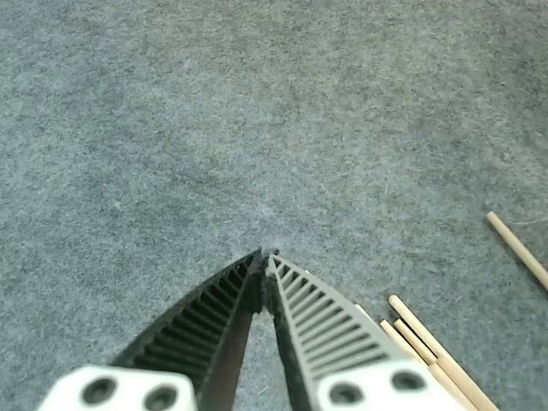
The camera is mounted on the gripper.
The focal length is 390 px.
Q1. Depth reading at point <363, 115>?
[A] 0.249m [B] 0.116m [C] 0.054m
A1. [A] 0.249m

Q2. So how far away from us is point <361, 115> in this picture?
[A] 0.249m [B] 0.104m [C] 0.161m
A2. [A] 0.249m

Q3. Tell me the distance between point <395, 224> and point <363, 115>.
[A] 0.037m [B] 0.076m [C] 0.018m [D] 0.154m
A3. [B] 0.076m

